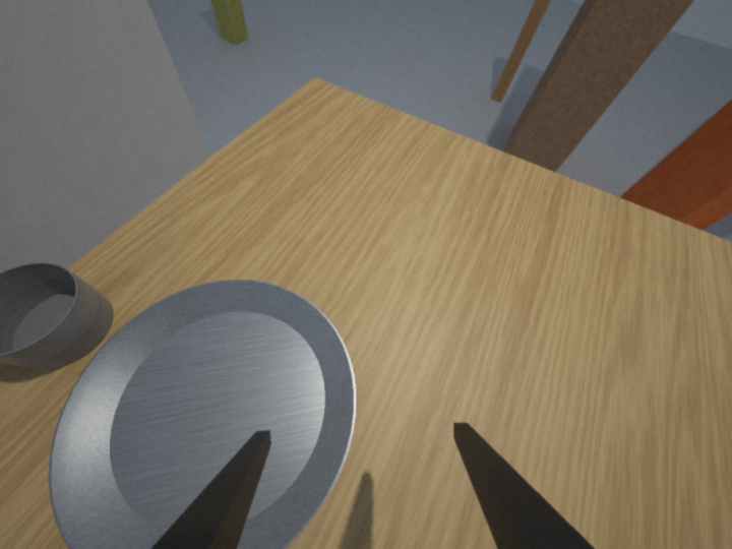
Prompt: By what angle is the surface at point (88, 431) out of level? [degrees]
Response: 37 deg

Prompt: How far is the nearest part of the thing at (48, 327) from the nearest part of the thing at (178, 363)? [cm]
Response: 1.6 cm

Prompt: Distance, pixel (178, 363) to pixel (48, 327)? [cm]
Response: 10.3 cm

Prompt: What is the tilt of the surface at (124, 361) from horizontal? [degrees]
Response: 37 deg

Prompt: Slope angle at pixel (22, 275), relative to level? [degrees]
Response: 90 deg

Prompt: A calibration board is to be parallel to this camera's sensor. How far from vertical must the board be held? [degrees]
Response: 60 deg

